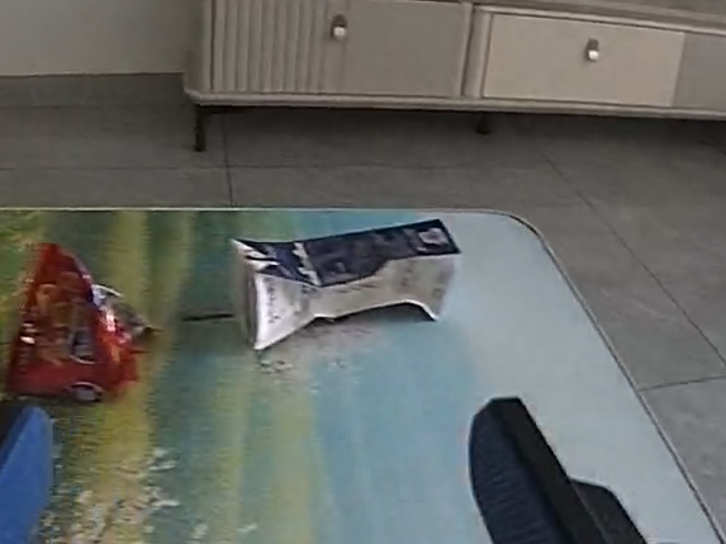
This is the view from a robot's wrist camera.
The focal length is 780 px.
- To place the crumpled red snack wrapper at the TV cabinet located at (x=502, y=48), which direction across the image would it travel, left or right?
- right
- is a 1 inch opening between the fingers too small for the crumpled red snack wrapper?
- yes
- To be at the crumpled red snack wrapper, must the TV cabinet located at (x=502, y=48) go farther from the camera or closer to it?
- closer
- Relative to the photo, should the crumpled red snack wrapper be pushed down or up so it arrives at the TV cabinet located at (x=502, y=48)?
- up
